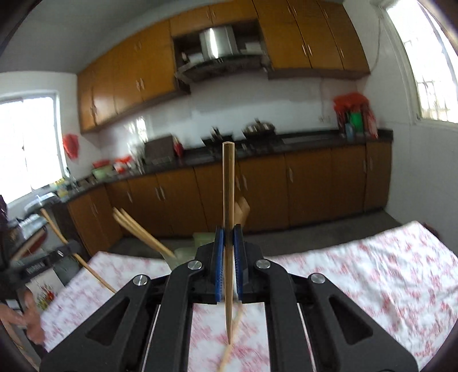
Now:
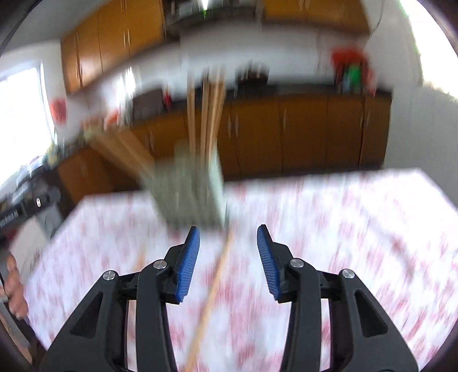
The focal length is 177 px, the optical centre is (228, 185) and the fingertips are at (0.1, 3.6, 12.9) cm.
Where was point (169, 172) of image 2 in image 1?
[189, 253]
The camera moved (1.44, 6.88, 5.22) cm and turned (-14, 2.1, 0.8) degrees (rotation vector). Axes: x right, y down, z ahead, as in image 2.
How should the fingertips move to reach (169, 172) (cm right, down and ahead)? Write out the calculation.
Same point in image 1: (189, 253)
Lens distortion: too large to triangulate
Depth ≈ 23.8 cm
Right of the camera ≈ -8.3 cm
Down from the camera ≈ -1.9 cm
Offset = (right, down, depth) - fingertips = (-8.3, -1.9, 23.8) - (0.1, 3.6, 12.9) = (-8.4, -5.5, 10.9) cm
Between the fingers? no
